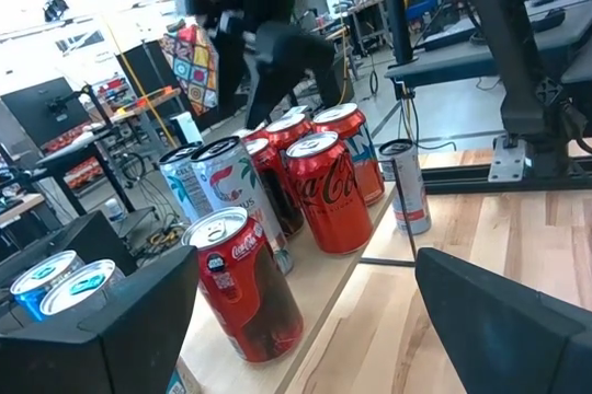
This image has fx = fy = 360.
Would the red Coca-Cola can seen at <320, 167> go between two walls 0.029 m apart? Yes or no?
No.
How broad is the red canned beverage seen at <245, 289>?
It measures about 0.059 m.
Can you tell how far the blue can seen at <30, 288> is from the camera?
Close to 0.266 m.
